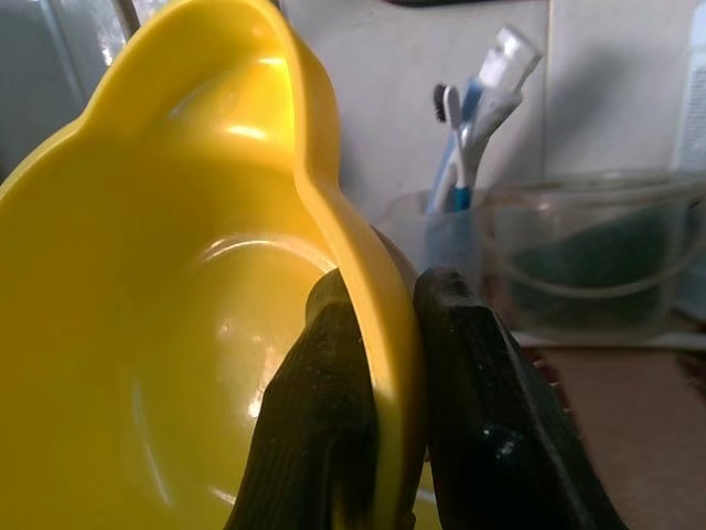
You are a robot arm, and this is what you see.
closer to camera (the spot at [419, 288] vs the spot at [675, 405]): The spot at [419, 288]
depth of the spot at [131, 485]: 13cm
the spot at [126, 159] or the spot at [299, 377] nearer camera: The spot at [299, 377]
